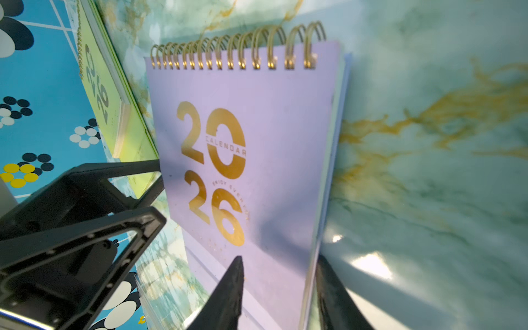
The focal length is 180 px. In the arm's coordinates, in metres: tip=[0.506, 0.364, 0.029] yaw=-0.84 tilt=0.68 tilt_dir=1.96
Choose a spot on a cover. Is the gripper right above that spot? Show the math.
Cover: pixel (256, 128)
Going straight down, the gripper lands at: (279, 262)
Error right in the image ≈ -0.011 m
Error up in the image ≈ 0.065 m
Image right, in the arm's axes = (cos(yaw), sin(yaw)) = (cos(-0.84), sin(-0.84)) = (0.667, -0.745)
Image up, in the arm's axes = (-sin(yaw), cos(yaw)) = (0.745, 0.667)
Move = error right · image right + error up · image up = -0.011 · (0.667, -0.745) + 0.065 · (0.745, 0.667) = (0.041, 0.052) m
Target = tip + move = (0.506, 0.364) + (0.041, 0.052) = (0.547, 0.416) m
Distance to move = √(0.041² + 0.052²) = 0.066 m
Lined up (within 0.02 m)? 0.066 ≥ 0.02, so no
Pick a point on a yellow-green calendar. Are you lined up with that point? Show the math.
Yellow-green calendar: pixel (100, 94)
Going straight down, the gripper lands at: (279, 262)
Error right in the image ≈ -0.307 m
Error up in the image ≈ 0.092 m
Image right, in the arm's axes = (cos(yaw), sin(yaw)) = (cos(-0.84), sin(-0.84)) = (0.667, -0.745)
Image up, in the arm's axes = (-sin(yaw), cos(yaw)) = (0.745, 0.667)
Move = error right · image right + error up · image up = -0.307 · (0.667, -0.745) + 0.092 · (0.745, 0.667) = (-0.136, 0.290) m
Target = tip + move = (0.506, 0.364) + (-0.136, 0.290) = (0.370, 0.654) m
Distance to move = √((-0.136)² + 0.290²) = 0.320 m
Lined up (within 0.02 m)? 0.320 ≥ 0.02, so no
